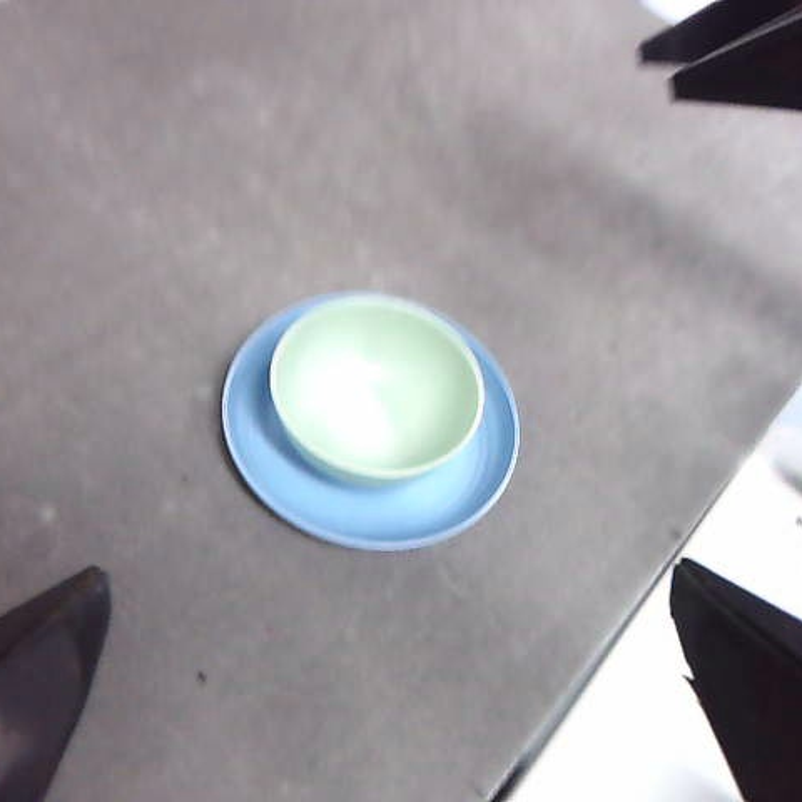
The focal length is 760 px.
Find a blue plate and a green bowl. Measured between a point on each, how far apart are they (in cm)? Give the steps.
Blue plate: pixel (411, 513), depth: about 48.4 cm
Green bowl: pixel (375, 383), depth: about 53.5 cm
Difference across the image: about 8.8 cm
Depth difference = 53.5 - 48.4 = 5.1 cm
Distance = sqrt(difference across the image^2 + depth difference^2) = sqrt(8.8^2 + 5.1^2) = 10.2 cm
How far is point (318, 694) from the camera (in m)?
0.42
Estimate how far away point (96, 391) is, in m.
0.51
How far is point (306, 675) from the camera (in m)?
0.42
